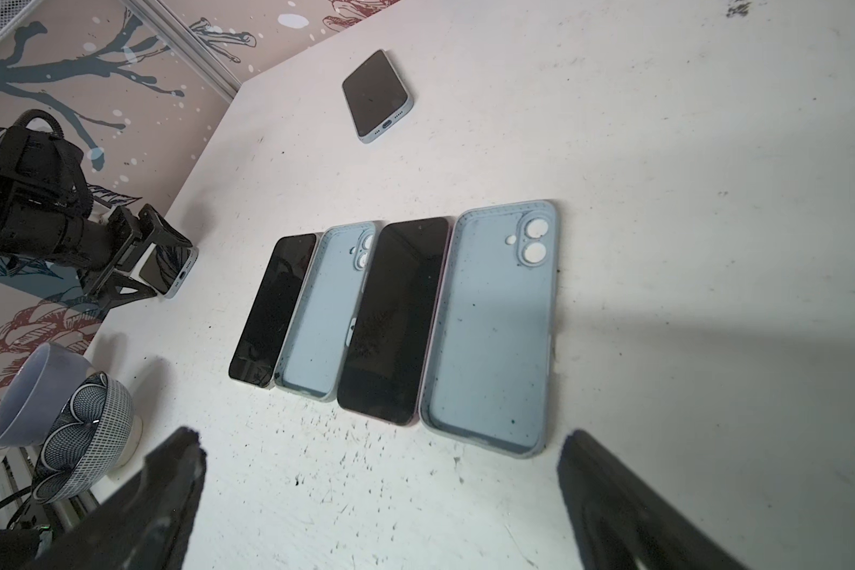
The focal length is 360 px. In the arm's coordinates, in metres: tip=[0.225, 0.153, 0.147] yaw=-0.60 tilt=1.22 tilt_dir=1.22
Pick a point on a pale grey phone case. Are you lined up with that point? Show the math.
Pale grey phone case: pixel (487, 375)
Going straight down, the gripper lands at: (530, 497)
Gap right in the image ≈ -0.008 m
Gap up in the image ≈ 0.058 m
Image right, in the arm's axes = (cos(yaw), sin(yaw)) = (cos(-0.60), sin(-0.60)) = (0.825, -0.565)
Image up, in the arm's axes = (-sin(yaw), cos(yaw)) = (0.565, 0.825)
Move = gap right × image right + gap up × image up = -0.008 × (0.825, -0.565) + 0.058 × (0.565, 0.825) = (0.026, 0.052) m
Goal = tip + move = (0.225, 0.153) + (0.026, 0.052) = (0.251, 0.205) m
Length of the move = √(0.026² + 0.052²) = 0.058 m
Lined up (within 0.02 m)? 0.058 ≥ 0.02, so no
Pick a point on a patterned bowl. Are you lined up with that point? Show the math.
Patterned bowl: pixel (88, 454)
Going straight down, the gripper lands at: (530, 497)
Gap right in the image ≈ -0.381 m
Gap up in the image ≈ 0.050 m
Image right, in the arm's axes = (cos(yaw), sin(yaw)) = (cos(-0.60), sin(-0.60)) = (0.825, -0.565)
Image up, in the arm's axes = (-sin(yaw), cos(yaw)) = (0.565, 0.825)
Move = gap right × image right + gap up × image up = -0.381 × (0.825, -0.565) + 0.050 × (0.565, 0.825) = (-0.286, 0.257) m
Goal = tip + move = (0.225, 0.153) + (-0.286, 0.257) = (-0.061, 0.410) m
Length of the move = √((-0.286)² + 0.257²) = 0.385 m
Lined up (within 0.02 m)? 0.385 ≥ 0.02, so no
